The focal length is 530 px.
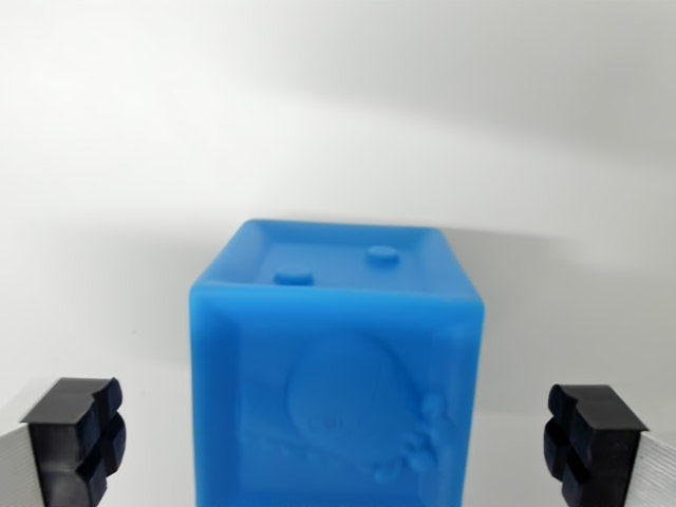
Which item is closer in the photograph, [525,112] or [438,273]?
[438,273]

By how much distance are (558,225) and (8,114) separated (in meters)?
0.15

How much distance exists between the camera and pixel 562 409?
0.10 metres

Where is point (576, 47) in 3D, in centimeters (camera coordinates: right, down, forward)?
(5.6, -5.1, 13.2)

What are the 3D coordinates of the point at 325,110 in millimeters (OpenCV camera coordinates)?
(-5, -37, 137)

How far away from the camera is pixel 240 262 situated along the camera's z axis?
0.377 feet

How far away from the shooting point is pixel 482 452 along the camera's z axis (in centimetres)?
16.4

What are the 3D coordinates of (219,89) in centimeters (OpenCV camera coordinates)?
(-3.2, -4.2, 13.6)

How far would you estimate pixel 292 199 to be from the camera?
143mm

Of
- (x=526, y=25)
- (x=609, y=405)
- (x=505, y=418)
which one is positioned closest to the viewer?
(x=609, y=405)

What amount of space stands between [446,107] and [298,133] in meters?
0.04

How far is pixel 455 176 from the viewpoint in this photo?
0.464 ft

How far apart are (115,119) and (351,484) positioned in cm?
10.5

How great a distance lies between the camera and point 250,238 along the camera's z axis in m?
0.13

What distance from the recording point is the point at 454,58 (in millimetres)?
133

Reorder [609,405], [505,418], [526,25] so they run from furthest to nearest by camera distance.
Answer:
[505,418] → [526,25] → [609,405]

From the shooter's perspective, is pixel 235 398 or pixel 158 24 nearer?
pixel 235 398

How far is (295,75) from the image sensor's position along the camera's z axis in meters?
0.14

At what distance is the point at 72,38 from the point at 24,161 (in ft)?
0.11

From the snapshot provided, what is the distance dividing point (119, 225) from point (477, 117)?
9.9 cm

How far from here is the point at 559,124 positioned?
13.7 cm

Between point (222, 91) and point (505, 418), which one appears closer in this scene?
point (222, 91)
